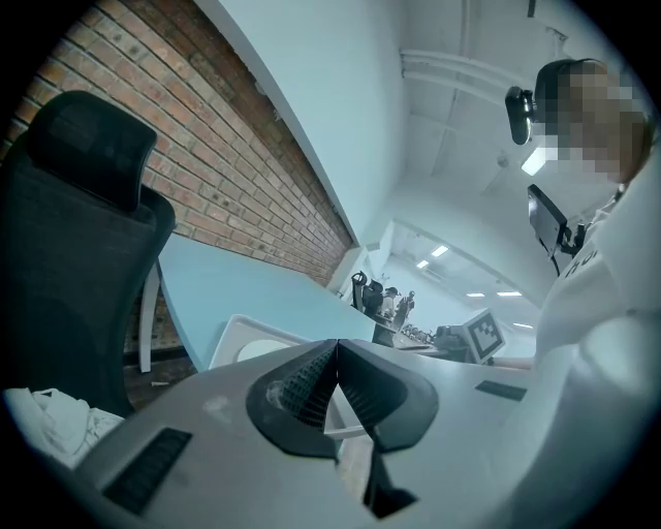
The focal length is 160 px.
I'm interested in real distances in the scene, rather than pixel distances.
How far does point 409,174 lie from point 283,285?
2.79 m

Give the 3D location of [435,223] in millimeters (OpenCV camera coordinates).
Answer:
(1542, -619, 2082)

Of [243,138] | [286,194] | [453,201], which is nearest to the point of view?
[243,138]

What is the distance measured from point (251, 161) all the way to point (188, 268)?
550mm

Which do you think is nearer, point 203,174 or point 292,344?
point 292,344

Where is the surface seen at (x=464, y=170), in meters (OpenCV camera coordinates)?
(1.971, -1.412, 1.729)

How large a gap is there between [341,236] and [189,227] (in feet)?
5.21

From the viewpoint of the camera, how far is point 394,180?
2.14 metres

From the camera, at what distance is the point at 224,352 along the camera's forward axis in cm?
19.2

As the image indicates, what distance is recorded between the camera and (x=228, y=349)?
0.20 metres

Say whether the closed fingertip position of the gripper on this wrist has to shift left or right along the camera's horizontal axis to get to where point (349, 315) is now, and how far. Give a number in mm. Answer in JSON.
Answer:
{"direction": "right", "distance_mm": 92}

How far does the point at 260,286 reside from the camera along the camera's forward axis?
577 millimetres

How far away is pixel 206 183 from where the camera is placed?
486 millimetres

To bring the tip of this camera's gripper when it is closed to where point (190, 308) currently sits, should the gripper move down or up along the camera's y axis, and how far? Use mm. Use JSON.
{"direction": "down", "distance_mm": 35}

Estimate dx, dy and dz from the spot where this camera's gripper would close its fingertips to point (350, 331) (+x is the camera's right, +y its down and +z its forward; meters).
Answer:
(0.070, 0.249, 0.561)

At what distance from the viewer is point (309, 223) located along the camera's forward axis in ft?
4.08

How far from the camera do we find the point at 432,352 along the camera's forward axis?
0.19 meters

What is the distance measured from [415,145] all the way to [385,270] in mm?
3691

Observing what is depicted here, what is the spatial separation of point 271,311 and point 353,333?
392 mm

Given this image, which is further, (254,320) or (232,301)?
(232,301)

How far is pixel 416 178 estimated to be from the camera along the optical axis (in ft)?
7.48

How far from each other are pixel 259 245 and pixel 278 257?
227 mm

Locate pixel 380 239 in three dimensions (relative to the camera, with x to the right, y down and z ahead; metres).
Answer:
(0.720, -0.386, 2.310)

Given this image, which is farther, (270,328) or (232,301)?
(232,301)

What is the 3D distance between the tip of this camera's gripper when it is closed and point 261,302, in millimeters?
428

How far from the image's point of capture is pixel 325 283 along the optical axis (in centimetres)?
231.0

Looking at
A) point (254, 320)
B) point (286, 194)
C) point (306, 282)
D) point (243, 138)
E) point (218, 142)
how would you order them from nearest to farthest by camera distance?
point (254, 320), point (218, 142), point (243, 138), point (286, 194), point (306, 282)
